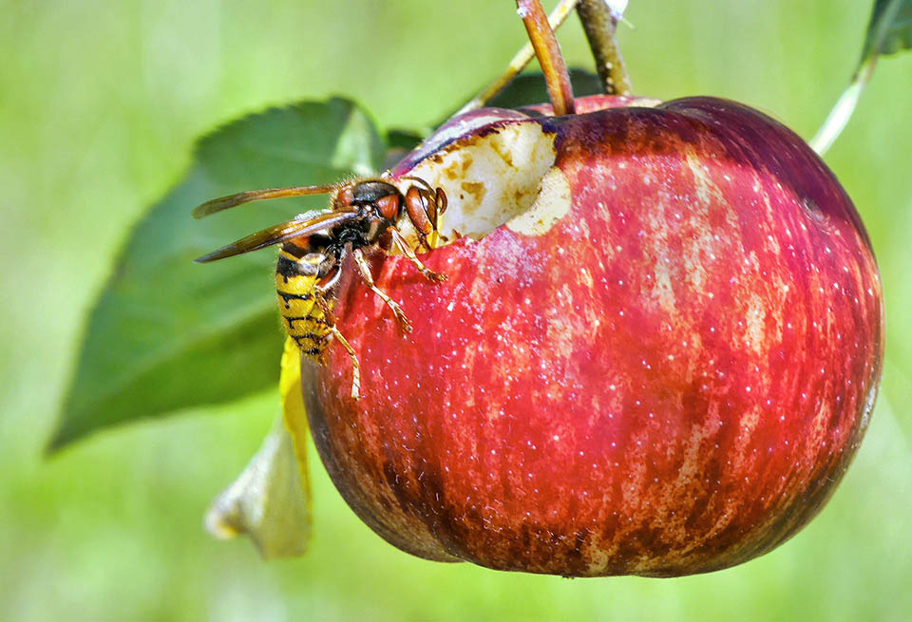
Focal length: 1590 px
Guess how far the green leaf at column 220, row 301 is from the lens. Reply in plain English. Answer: In this image, the depth of the green leaf at column 220, row 301 is roughly 239 millimeters.
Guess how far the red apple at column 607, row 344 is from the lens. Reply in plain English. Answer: In this image, the depth of the red apple at column 607, row 344 is roughly 172 millimeters.
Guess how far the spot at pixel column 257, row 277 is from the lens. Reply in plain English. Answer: In this image, the depth of the spot at pixel column 257, row 277 is roughly 241 millimeters.
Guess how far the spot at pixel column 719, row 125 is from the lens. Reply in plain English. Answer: In this image, the depth of the spot at pixel column 719, row 125 is roughly 185 millimeters.
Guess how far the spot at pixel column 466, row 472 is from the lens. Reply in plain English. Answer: In this image, the depth of the spot at pixel column 466, row 472 is roughly 178 millimeters.
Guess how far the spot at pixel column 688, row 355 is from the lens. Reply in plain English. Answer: In this image, the depth of the spot at pixel column 688, row 355 is roughly 173 millimeters.
